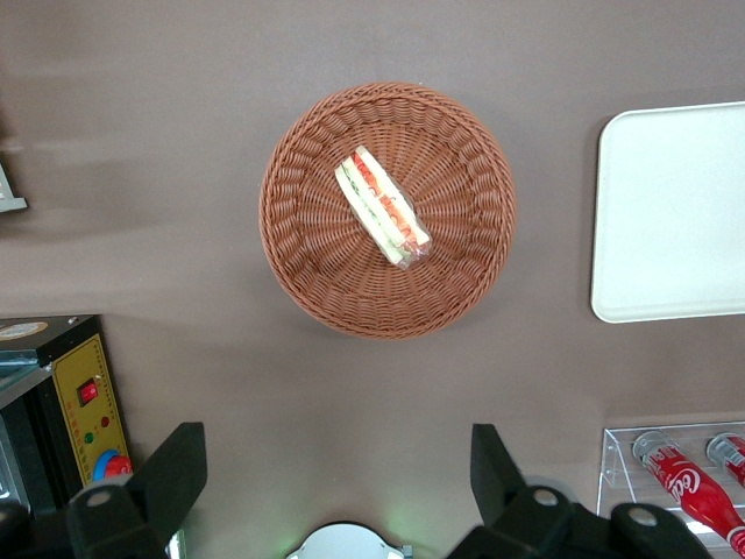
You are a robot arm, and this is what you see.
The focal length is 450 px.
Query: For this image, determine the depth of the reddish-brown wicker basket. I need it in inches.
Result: Approximately 20.9 inches.
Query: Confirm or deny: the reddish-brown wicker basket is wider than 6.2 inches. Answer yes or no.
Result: Yes.
